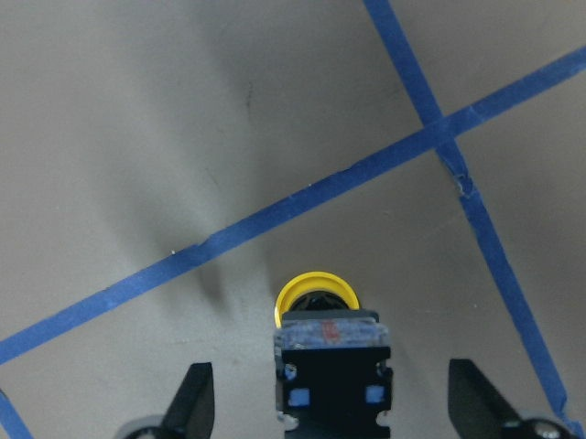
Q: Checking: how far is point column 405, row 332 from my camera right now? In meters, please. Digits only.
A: 0.202
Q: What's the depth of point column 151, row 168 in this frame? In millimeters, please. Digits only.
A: 190
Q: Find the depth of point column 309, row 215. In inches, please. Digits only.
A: 7.7
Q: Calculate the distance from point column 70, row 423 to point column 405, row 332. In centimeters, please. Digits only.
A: 16.5
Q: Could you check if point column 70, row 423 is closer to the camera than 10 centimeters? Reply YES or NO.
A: NO.
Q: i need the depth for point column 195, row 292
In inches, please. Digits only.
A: 7.8
